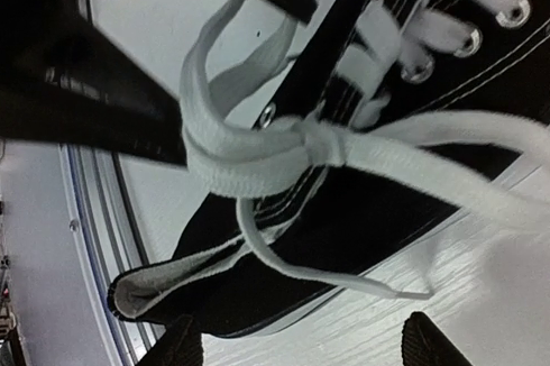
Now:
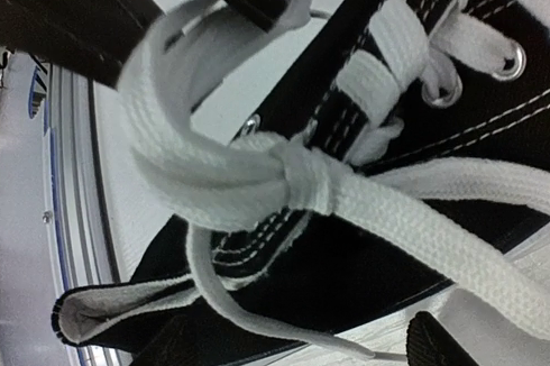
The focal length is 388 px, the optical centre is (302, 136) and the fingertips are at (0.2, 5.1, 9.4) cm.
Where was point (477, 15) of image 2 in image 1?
[439, 7]
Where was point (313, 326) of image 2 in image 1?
[342, 270]
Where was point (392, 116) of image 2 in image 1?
[380, 91]
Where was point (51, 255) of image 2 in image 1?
[81, 261]
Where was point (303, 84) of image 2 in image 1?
[307, 77]
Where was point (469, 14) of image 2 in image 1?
[433, 7]
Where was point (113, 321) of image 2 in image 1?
[164, 294]
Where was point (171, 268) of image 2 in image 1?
[208, 241]
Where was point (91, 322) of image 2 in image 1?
[141, 301]
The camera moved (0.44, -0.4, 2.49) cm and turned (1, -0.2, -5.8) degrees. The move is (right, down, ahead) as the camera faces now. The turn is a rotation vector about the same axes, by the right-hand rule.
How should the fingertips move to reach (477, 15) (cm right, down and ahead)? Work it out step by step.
In image 1: (439, 7)
Lens distortion: too large to triangulate
Depth ≈ 7.5 cm
Right of the camera ≈ 3.8 cm
Down from the camera ≈ -2.6 cm
Offset = (right, down, depth) − fingertips = (3.8, -2.6, 7.5) − (0.2, 5.1, 9.4) = (3.6, -7.7, -1.9) cm
Would closing now pinch that exact spot? no
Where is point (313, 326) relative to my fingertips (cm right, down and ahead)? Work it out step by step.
In image 1: (342, 270)
Lens distortion: too large to triangulate
Depth ≈ 9.5 cm
Right of the camera ≈ 0.3 cm
Down from the camera ≈ 5.1 cm
Offset = (right, down, depth) − fingertips = (0.3, 5.1, 9.5) − (0.2, 5.1, 9.4) = (0.1, 0.0, 0.1) cm
Would closing now pinch that exact spot? yes
